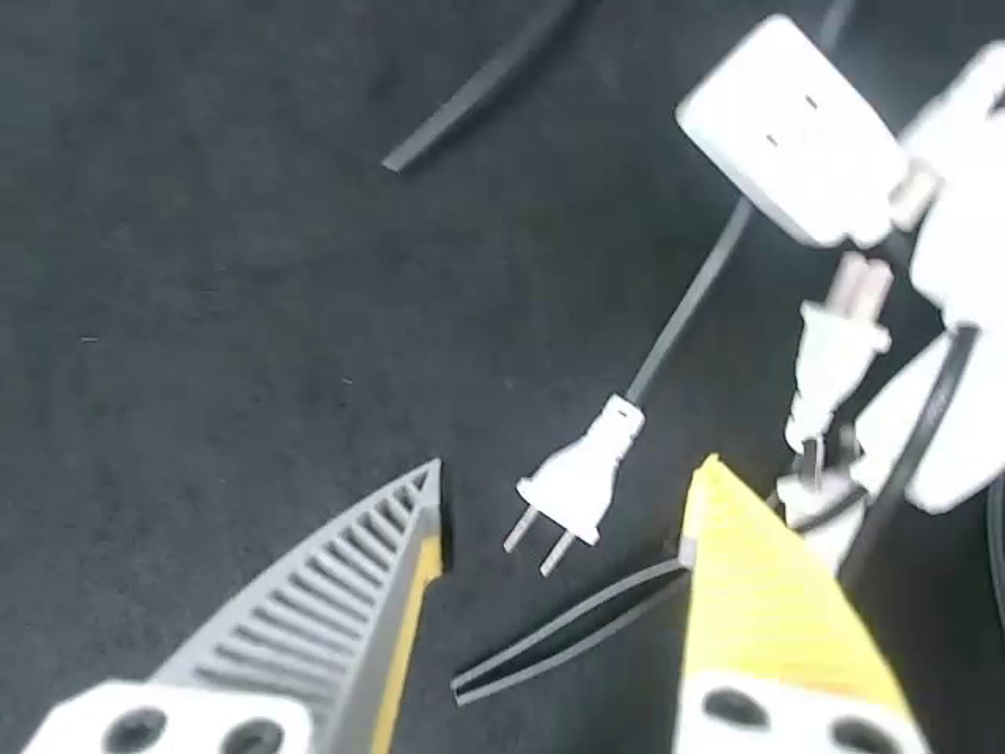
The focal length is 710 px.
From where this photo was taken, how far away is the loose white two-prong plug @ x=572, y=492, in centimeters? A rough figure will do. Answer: That's 19cm.
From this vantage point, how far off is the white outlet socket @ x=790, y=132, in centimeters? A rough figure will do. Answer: Around 17cm.
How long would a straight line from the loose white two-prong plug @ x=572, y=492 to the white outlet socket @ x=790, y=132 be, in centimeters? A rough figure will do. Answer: I'd say 10cm.
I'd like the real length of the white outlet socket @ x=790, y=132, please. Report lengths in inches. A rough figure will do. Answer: About 2in, I think.
